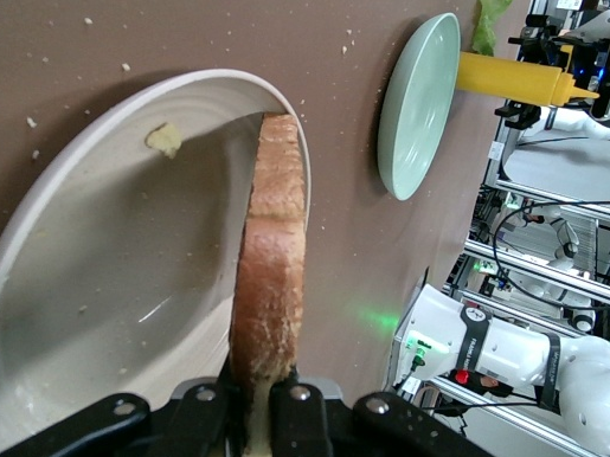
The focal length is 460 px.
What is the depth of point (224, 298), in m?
0.27
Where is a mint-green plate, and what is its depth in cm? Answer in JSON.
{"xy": [423, 79], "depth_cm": 50.3}
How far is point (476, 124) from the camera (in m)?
1.00
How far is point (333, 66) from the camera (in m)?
0.32
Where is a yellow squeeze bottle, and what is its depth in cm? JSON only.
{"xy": [522, 82], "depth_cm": 54.3}
